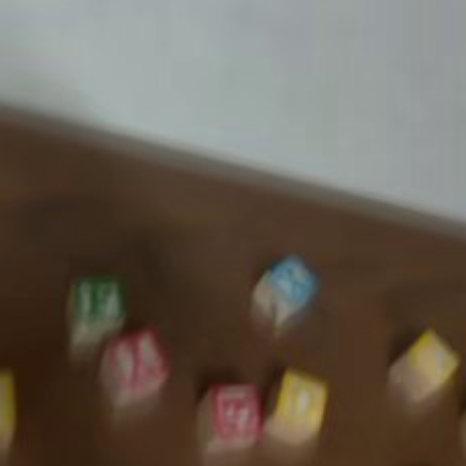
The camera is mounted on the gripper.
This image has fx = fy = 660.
Q: If a robot misplaced the block near (300,397) onto the wooden cube near (422,373)'s location, which direction in the image fixes it, right or left?
(A) left (B) right
A: (A)
Q: A cursor meant for the wooden cube near (422,373) was placed on the block near (300,397) by mistake. Which direction, as seen in this photo, corrects it: left or right?
(A) left (B) right
A: (B)
